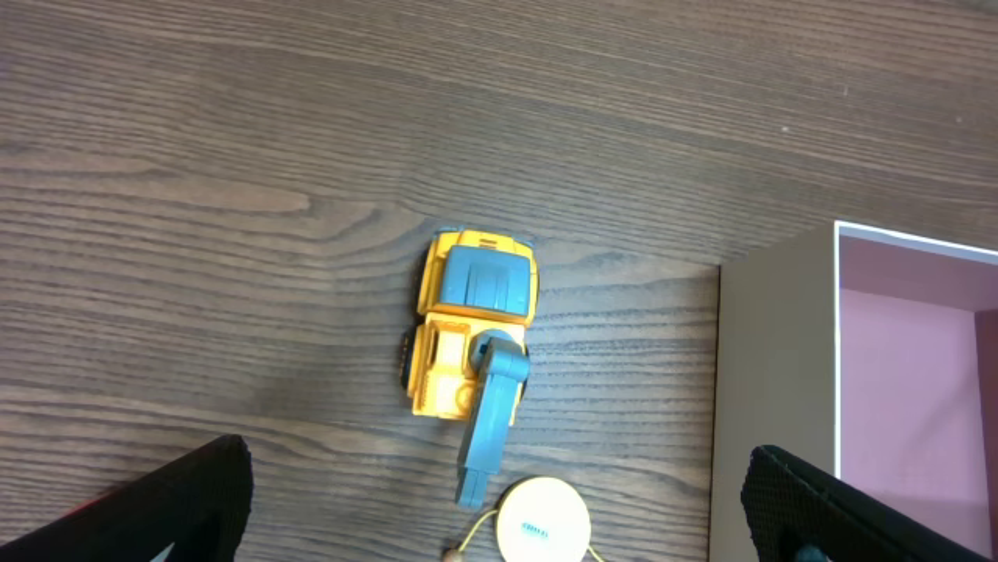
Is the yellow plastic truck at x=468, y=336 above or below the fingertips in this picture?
above
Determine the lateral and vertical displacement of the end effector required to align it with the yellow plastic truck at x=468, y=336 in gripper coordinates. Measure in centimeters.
left: 1.4 cm / down: 4.6 cm
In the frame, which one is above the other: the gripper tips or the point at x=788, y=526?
the gripper tips
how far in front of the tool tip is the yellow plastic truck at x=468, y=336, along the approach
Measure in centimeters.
around 11.8 cm
